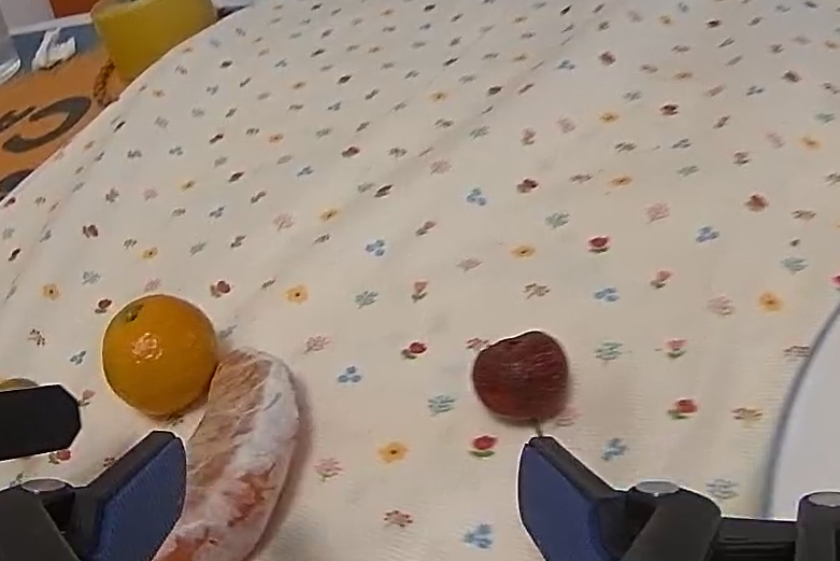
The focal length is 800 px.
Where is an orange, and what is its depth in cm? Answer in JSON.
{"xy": [162, 345], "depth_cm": 24.8}
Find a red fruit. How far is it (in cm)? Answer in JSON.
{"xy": [515, 374], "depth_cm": 21.0}
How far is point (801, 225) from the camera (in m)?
0.24
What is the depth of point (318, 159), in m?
0.35
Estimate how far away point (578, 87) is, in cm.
33.2
